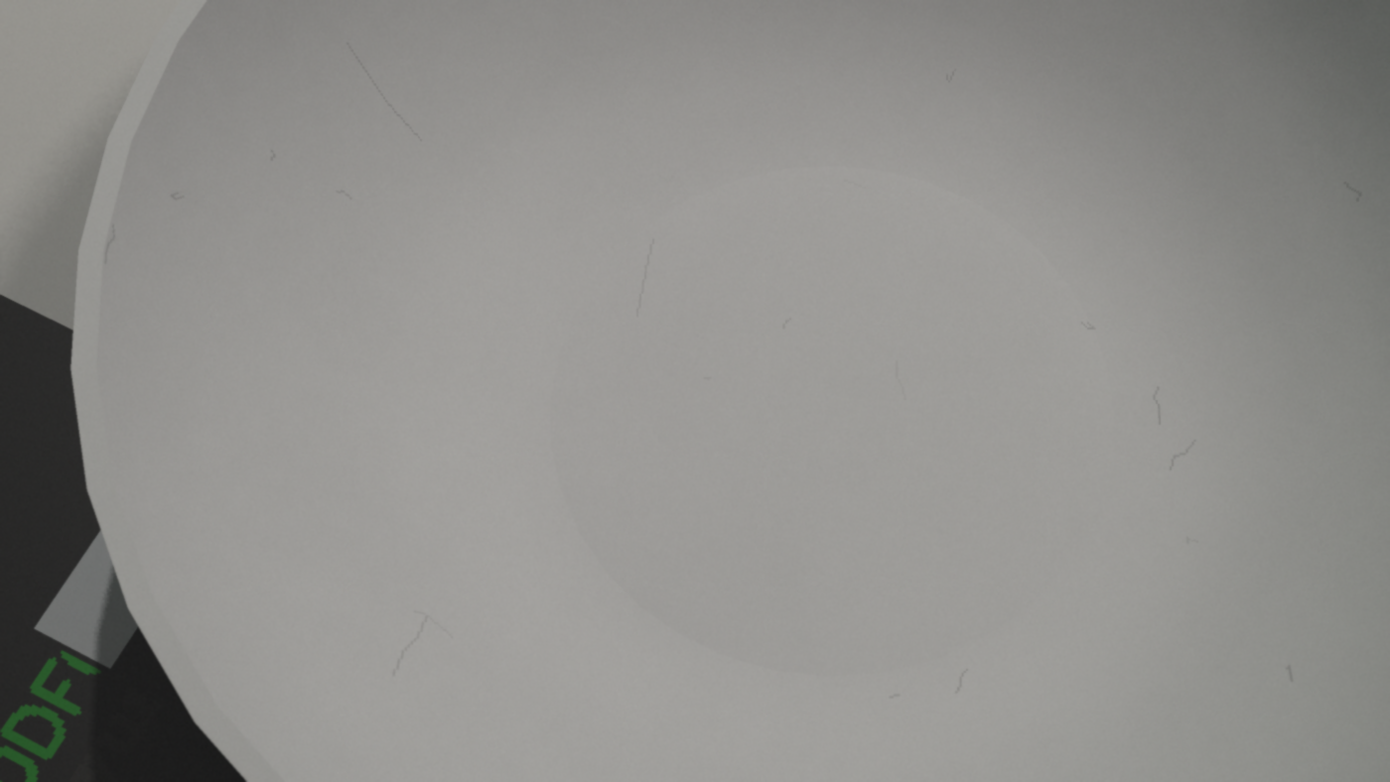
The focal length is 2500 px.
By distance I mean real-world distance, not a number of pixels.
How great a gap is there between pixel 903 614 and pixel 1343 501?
0.057 m

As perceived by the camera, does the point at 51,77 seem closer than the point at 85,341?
No

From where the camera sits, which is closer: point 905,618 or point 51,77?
point 905,618

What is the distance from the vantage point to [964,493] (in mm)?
328

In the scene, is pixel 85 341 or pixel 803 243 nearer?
pixel 85 341

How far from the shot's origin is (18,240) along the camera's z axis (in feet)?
1.159

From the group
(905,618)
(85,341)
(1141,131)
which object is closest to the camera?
(85,341)

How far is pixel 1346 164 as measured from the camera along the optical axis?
0.329 m

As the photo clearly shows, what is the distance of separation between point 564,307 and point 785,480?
4.0 centimetres

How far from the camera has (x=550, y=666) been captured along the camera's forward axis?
31.7 cm

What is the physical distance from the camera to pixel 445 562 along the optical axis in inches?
12.66

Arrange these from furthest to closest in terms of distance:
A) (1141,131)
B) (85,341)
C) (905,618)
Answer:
(1141,131) > (905,618) > (85,341)

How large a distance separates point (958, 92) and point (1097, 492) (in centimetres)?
6.3

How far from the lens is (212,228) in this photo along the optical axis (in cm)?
31.9

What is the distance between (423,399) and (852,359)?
2.28 inches

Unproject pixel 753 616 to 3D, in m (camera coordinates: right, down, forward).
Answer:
(0.007, 0.029, 0.321)

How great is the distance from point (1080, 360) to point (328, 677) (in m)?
0.110

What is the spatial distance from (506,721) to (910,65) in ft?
0.367

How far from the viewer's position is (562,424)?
0.334m

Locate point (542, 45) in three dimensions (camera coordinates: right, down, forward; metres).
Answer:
(-0.021, -0.048, 0.349)

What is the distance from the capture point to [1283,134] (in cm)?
33.5

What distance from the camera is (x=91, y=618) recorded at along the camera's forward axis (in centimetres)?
32.8

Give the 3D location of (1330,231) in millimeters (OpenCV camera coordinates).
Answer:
(84, -21, 329)
